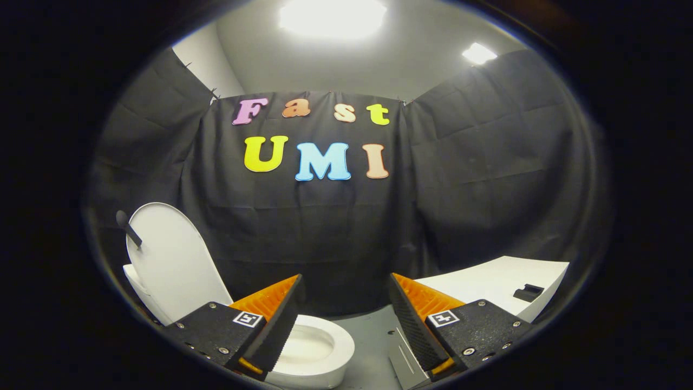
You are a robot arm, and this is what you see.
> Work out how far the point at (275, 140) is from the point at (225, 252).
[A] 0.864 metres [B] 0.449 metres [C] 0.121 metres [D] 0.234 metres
A
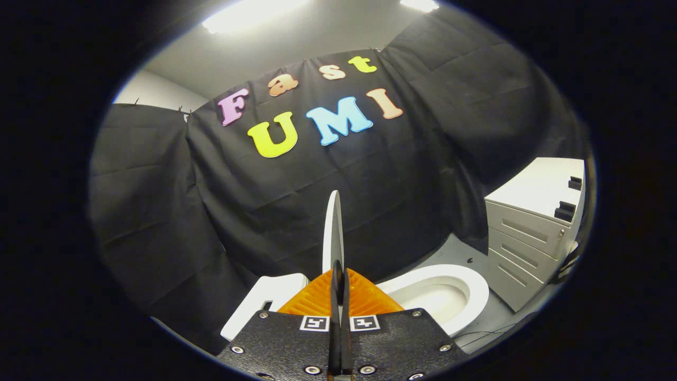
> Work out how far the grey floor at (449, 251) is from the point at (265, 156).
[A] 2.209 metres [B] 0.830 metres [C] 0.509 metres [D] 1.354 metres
D
